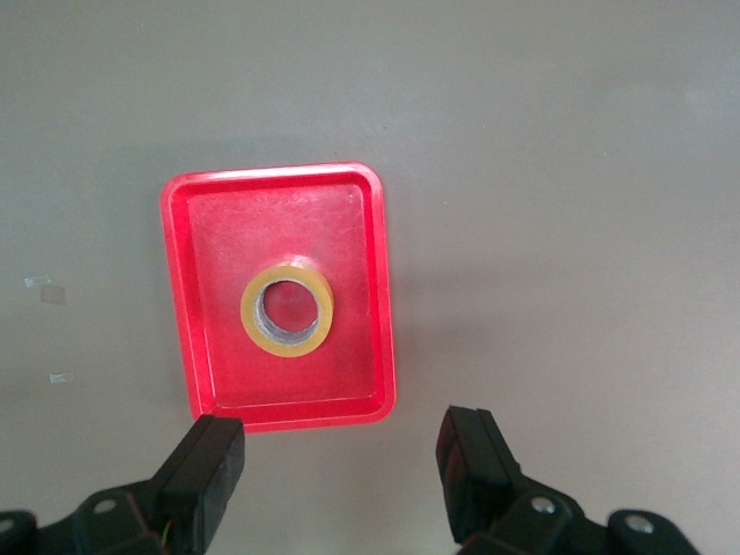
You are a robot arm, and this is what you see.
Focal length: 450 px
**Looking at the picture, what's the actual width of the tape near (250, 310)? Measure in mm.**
It's about 110 mm across.

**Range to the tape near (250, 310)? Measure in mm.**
The depth is 534 mm.

